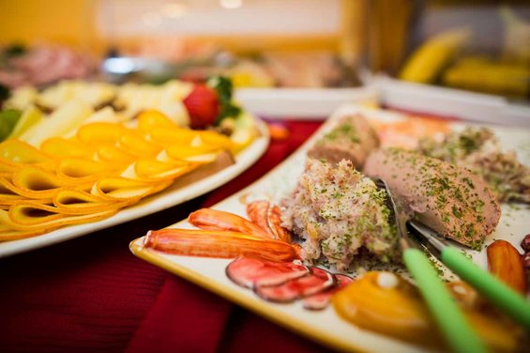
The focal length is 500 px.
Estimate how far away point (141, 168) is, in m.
0.367
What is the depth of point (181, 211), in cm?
39.8
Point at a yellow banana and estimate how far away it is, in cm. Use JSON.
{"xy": [434, 55], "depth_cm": 71.2}
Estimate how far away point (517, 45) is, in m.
0.645
